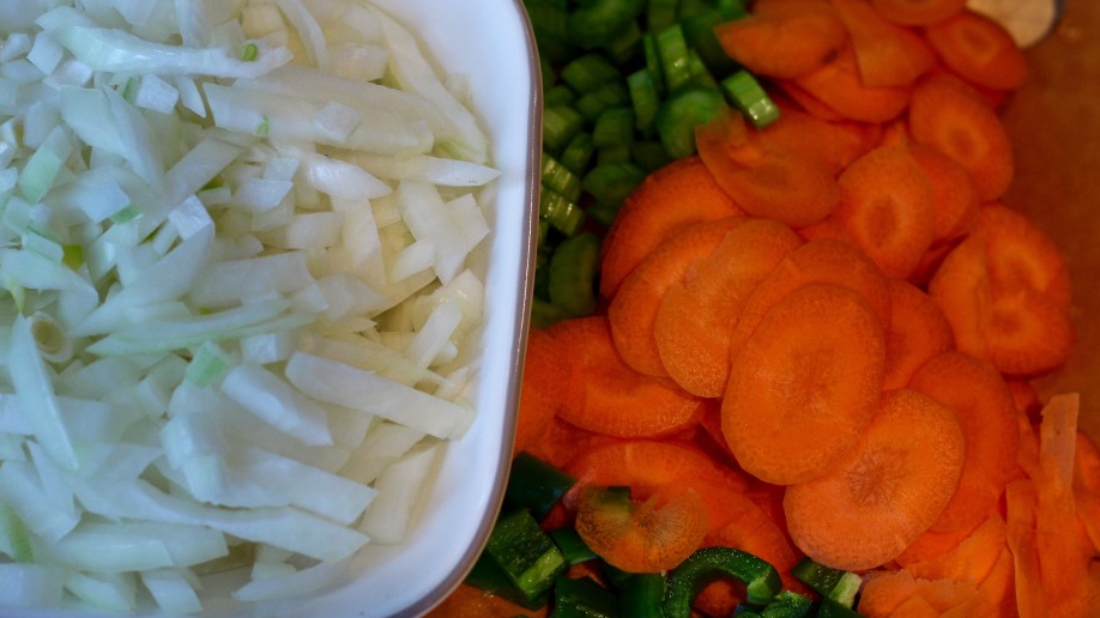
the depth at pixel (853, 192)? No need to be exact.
Approx. 29 cm
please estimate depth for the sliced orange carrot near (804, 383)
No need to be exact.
Approx. 27 cm
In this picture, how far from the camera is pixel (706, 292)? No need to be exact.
Approx. 27 cm
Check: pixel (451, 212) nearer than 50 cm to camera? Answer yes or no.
Yes
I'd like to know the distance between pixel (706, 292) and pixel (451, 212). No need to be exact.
Approx. 5 cm
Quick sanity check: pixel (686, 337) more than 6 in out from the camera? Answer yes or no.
Yes
